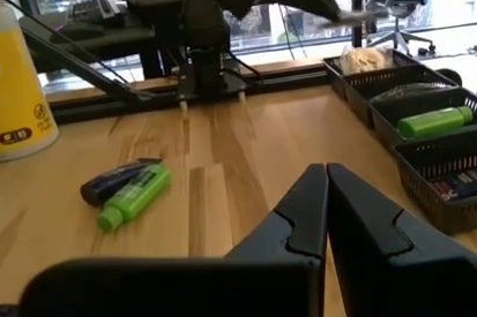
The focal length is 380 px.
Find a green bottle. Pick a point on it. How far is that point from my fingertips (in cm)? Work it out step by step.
Where the fingertips would meet: pixel (331, 175), depth ≈ 10.9 cm
Green bottle: pixel (138, 194), depth ≈ 42.0 cm
Ahead = object depth − fingertip depth = 42.0 − 10.9 = 31.1 cm
Right of the fingertips ≈ -18.8 cm
Down from the fingertips ≈ 7.5 cm
Straight-line distance = √(ahead² + right² + down²) = √(31.1² + (-18.8)² + 7.5²) = 37.1 cm
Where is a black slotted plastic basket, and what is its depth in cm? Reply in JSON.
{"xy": [401, 60], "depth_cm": 70.8}
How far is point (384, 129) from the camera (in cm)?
49.5
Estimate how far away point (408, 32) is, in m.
3.787
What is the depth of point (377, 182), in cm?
45.0
